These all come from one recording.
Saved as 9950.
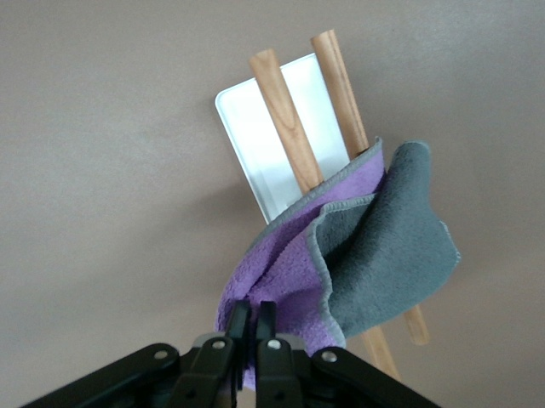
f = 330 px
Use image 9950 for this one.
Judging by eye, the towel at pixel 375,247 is 193 millimeters from the camera.
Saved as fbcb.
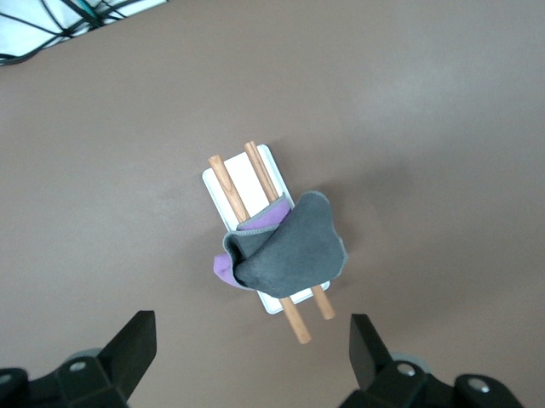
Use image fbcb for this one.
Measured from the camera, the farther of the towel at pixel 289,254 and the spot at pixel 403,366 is the towel at pixel 289,254.
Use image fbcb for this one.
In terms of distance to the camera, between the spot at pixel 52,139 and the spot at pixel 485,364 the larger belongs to the spot at pixel 485,364.
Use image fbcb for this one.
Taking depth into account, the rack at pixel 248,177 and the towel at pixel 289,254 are 162 millimeters apart.
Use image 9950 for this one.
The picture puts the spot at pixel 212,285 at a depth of 336 millimeters.
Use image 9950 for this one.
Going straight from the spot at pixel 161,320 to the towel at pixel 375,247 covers 246 millimeters.
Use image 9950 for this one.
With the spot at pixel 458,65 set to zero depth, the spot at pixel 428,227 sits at -93 millimeters.
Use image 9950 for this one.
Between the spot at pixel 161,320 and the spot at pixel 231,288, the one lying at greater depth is the spot at pixel 161,320.
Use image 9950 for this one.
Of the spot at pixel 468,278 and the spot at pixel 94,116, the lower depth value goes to the spot at pixel 94,116.
